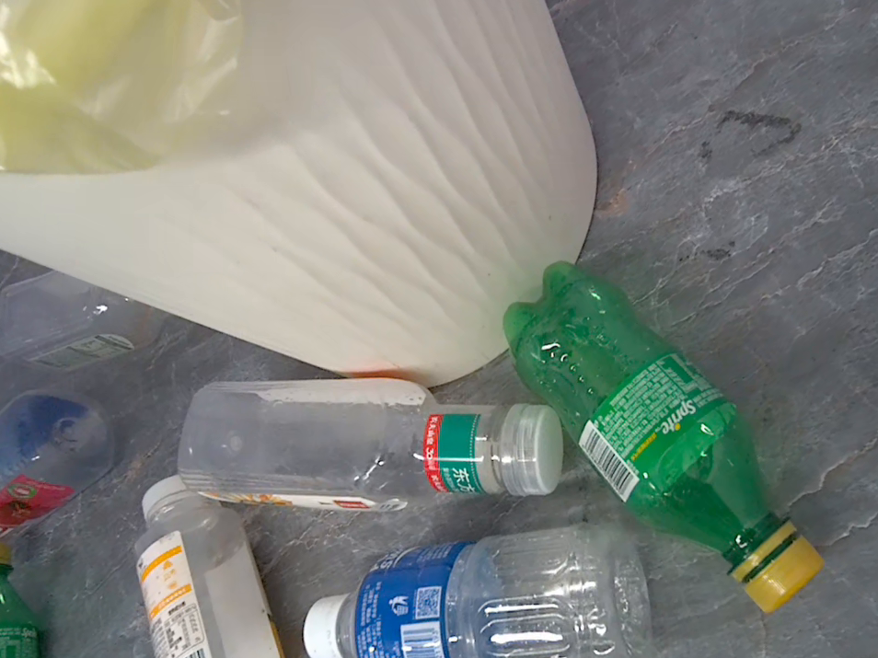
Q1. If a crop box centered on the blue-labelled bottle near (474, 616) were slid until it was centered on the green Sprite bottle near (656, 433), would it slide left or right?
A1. right

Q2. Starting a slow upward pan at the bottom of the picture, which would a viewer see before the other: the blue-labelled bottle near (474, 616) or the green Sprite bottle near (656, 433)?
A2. the blue-labelled bottle

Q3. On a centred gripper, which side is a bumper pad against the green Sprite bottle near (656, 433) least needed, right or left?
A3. left

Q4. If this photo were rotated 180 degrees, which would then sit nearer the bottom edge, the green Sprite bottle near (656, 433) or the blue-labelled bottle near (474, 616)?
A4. the green Sprite bottle

